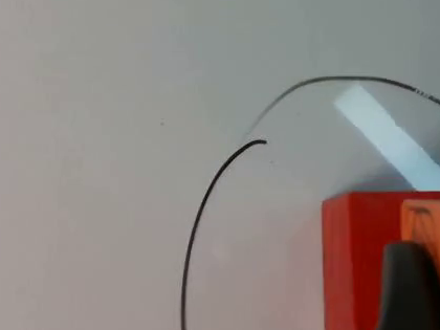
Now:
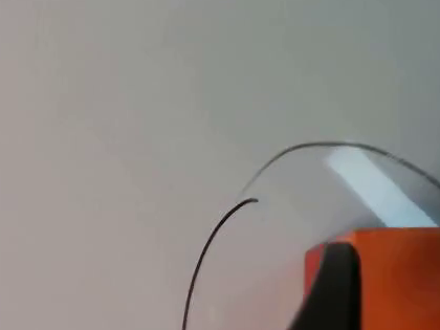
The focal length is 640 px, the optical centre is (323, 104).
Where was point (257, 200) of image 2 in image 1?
[265, 141]
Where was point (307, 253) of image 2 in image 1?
[324, 202]
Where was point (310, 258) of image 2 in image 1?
[328, 209]
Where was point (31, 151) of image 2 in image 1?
[6, 81]
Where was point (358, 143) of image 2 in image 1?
[382, 77]
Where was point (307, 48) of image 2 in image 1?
out of view
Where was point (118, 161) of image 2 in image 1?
[106, 95]
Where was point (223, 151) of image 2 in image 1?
[227, 85]
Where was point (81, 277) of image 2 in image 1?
[65, 224]
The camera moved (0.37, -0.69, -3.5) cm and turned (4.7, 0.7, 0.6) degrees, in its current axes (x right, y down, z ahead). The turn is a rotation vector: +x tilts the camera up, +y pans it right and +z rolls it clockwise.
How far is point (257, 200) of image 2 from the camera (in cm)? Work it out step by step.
Same point in image 1: (265, 141)
Lens distortion: small
Corrected for the turn = (265, 141) rotated by (-4.7, -0.7, -0.6) degrees = (257, 195)
Disparity in y = 195 - 200 = -5 px, too small to triangulate
Depth by eye ~ 25.5 cm
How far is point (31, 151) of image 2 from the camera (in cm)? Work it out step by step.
Same point in image 1: (6, 81)
Lens distortion: small
Corrected for the turn = (6, 81) rotated by (-4.7, -0.7, -0.6) degrees = (-4, 137)
Disparity in x = -4 - 31 = -35 px
Pixels from centre = -4 - 323 = -327 px
Depth = (focal length * move right - pixels from centre * move ahead) / disparity = (640 * 0.37 - (-327) * (-3.5)) / (-35) = (236.8 - 1144.5) / (-35) = -907.7 / (-35) = 25.9 cm
